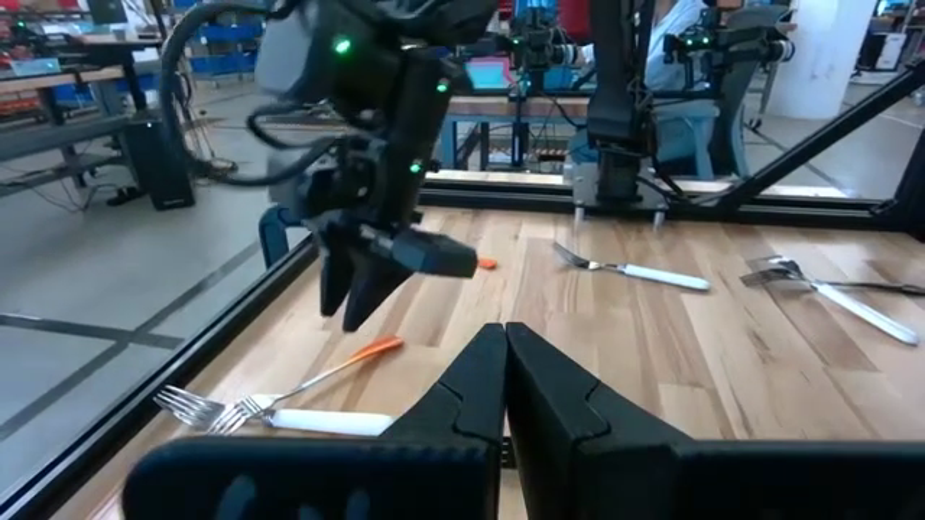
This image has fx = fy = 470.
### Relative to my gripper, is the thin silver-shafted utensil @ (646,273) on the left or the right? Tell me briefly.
Looks like right.

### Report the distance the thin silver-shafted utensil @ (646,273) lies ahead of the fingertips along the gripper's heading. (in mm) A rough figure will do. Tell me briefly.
381 millimetres forward.

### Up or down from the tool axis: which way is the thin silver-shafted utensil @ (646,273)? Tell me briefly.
It's down.

